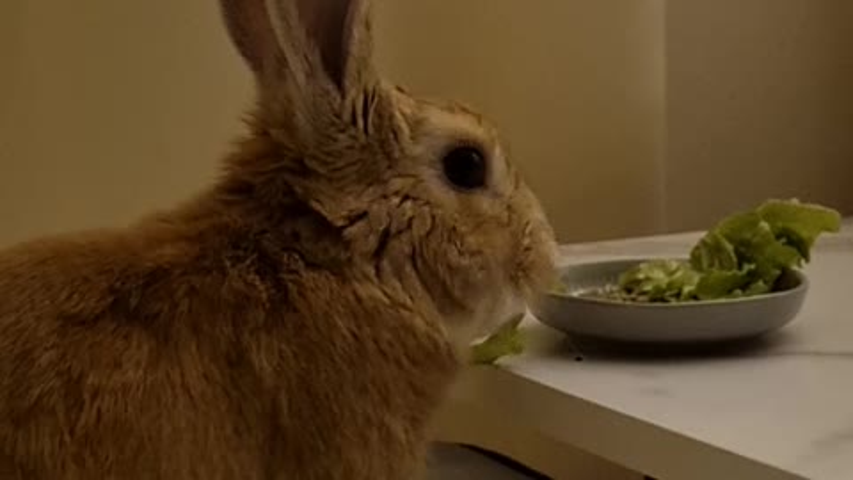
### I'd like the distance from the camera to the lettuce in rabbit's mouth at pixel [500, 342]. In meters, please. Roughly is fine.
Approx. 1.25 m

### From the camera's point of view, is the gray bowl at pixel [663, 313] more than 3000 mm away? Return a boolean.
False

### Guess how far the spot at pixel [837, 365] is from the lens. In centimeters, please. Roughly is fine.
Approx. 122 cm

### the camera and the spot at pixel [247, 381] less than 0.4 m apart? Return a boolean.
False

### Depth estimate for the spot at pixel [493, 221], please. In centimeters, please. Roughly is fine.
Approx. 112 cm

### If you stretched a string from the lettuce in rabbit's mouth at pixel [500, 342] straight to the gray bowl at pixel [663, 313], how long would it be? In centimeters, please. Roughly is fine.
Approx. 8 cm

